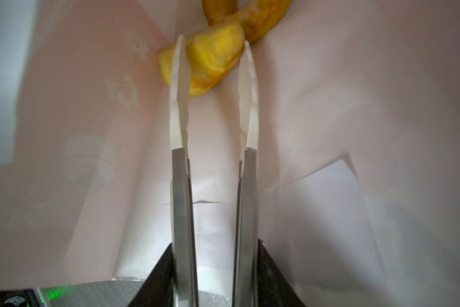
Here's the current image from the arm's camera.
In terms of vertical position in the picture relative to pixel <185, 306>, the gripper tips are further up.
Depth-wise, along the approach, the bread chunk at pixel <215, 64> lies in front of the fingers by 90 millimeters.
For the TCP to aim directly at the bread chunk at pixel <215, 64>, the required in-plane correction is 1 millimeter to the right and 82 millimeters up.
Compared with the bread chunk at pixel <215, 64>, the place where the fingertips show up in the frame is lower.
